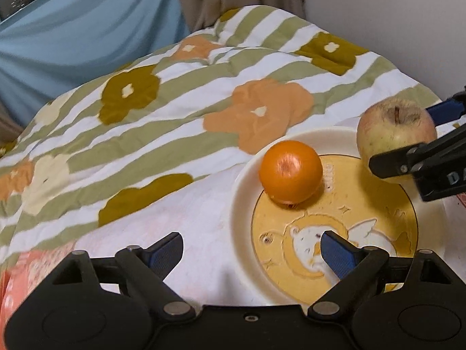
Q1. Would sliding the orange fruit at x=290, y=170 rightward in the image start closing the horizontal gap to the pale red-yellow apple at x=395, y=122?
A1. yes

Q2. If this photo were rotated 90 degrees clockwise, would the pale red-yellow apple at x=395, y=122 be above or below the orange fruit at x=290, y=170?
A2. below

